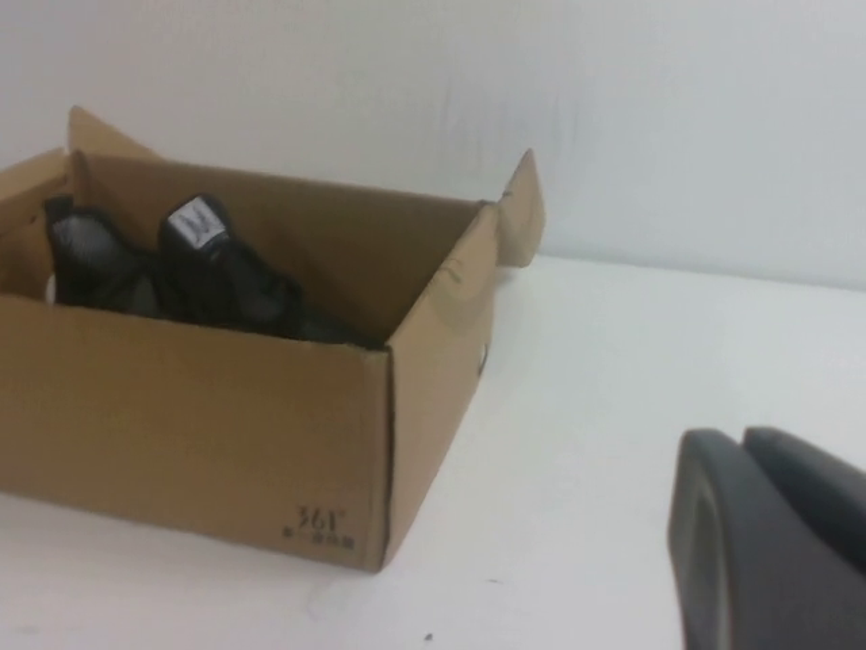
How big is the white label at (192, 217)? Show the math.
Actual size ≈ 2.7 cm
Opposite edges: (183, 206), (210, 240)
Size in the image = √((210 - 183)² + (240 - 206)²) = 43 px
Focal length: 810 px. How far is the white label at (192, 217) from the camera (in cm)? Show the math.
Distance = focal length · actual size / size in the image = 810 · 2.7 / 43 = 50.9 cm
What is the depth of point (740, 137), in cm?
67.9
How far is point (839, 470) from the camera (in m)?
0.096
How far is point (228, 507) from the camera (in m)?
0.396
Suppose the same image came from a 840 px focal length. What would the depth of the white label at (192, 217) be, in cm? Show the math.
Distance = focal length · actual size / size in the image = 840 · 2.7 / 43 = 52.7 cm
